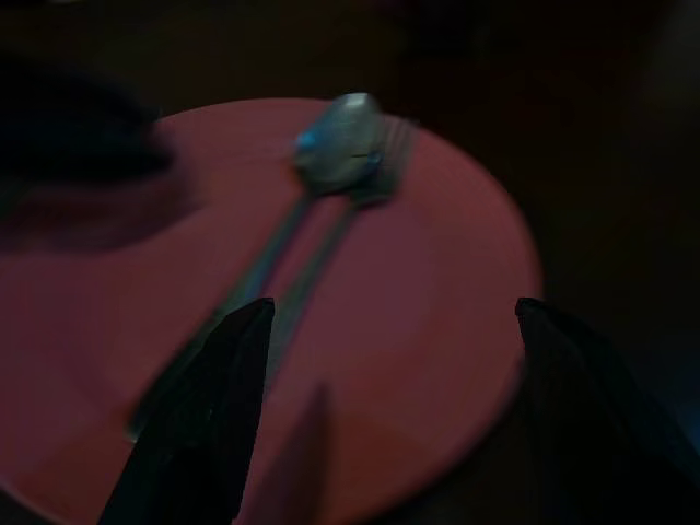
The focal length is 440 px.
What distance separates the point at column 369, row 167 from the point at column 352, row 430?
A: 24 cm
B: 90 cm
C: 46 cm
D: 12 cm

D

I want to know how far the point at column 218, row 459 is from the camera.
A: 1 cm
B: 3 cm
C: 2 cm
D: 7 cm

D

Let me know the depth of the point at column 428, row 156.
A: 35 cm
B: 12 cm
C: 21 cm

C

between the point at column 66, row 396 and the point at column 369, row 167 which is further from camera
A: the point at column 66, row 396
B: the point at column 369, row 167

B

